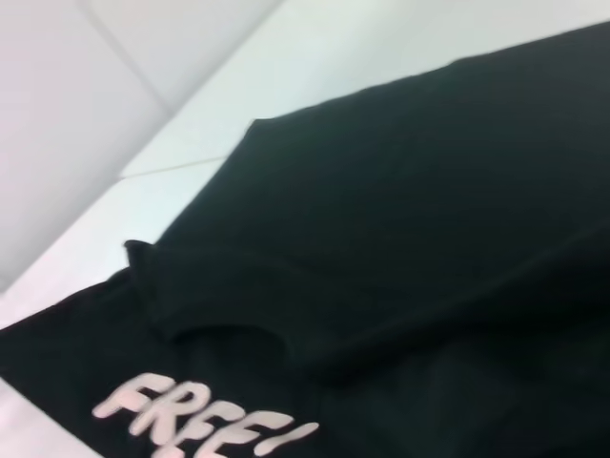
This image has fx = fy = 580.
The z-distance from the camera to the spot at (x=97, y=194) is 960 millimetres.
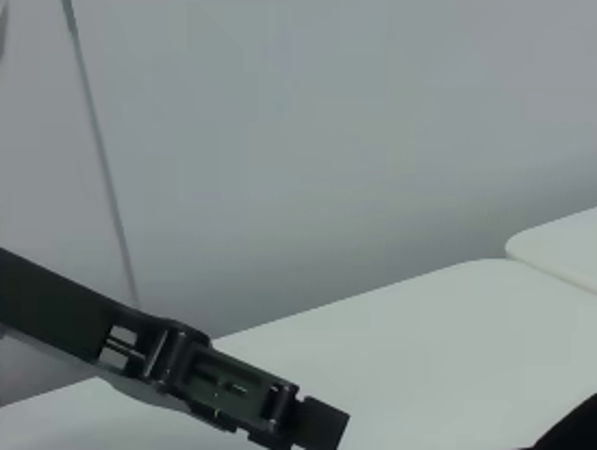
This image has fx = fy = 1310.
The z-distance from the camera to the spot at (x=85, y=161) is 771 millimetres.
